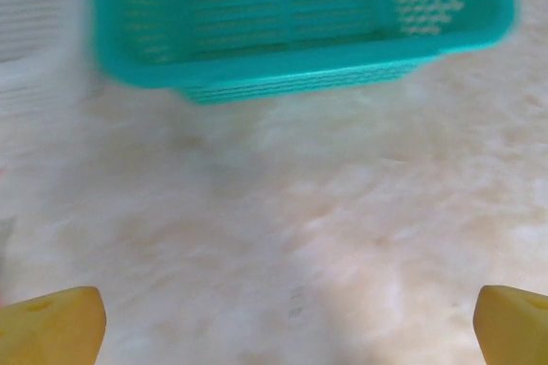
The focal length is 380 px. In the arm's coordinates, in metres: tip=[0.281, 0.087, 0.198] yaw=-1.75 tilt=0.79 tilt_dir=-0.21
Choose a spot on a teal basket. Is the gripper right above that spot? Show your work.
Teal basket: at (217, 15)
Spot straight below the gripper: (280, 298)
Error right in the picture ≈ -0.058 m
Error up in the picture ≈ 0.242 m
Picture right, in the arm's axes = (cos(yaw), sin(yaw)) = (cos(-1.75), sin(-1.75)) = (-0.178, -0.984)
Picture up, in the arm's axes = (-sin(yaw), cos(yaw)) = (0.984, -0.178)
Move = error right · picture right + error up · picture up = -0.058 · (-0.178, -0.984) + 0.242 · (0.984, -0.178) = (0.248, 0.014) m
New position = tip + move = (0.281, 0.087) + (0.248, 0.014) = (0.529, 0.101) m
Distance to move = √(0.248² + 0.014²) = 0.248 m
Lined up (within 0.02 m)? 0.248 ≥ 0.02, so no
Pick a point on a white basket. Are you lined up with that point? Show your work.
White basket: at (34, 68)
Spot straight below the gripper: (280, 298)
Error right in the picture ≈ -0.137 m
Error up in the picture ≈ 0.119 m
Picture right, in the arm's axes = (cos(yaw), sin(yaw)) = (cos(-1.75), sin(-1.75)) = (-0.178, -0.984)
Picture up, in the arm's axes = (-sin(yaw), cos(yaw)) = (0.984, -0.178)
Move = error right · picture right + error up · picture up = -0.137 · (-0.178, -0.984) + 0.119 · (0.984, -0.178) = (0.141, 0.114) m
New position = tip + move = (0.281, 0.087) + (0.141, 0.114) = (0.422, 0.201) m
Distance to move = √(0.141² + 0.114²) = 0.181 m
Lined up (within 0.02 m)? 0.181 ≥ 0.02, so no
